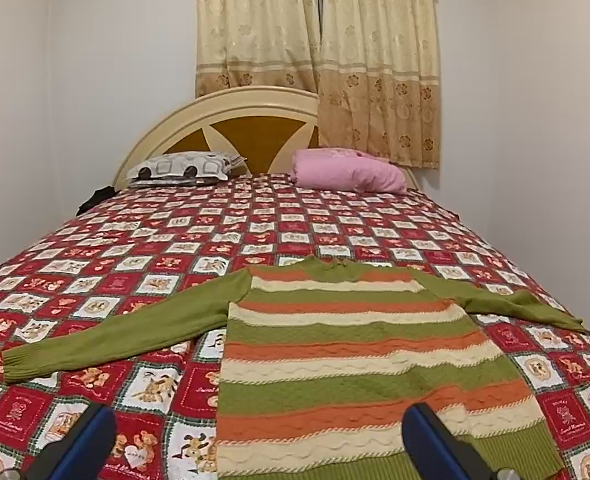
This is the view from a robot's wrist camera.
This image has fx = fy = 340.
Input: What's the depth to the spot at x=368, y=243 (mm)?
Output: 913 mm
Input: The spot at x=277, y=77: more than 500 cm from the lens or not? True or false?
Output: False
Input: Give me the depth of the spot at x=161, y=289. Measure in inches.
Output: 24.2 in
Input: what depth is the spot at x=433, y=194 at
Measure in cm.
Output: 218.6 cm
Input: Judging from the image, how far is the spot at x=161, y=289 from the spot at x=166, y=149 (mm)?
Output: 1649 mm
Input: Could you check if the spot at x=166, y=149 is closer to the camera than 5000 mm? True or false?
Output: True
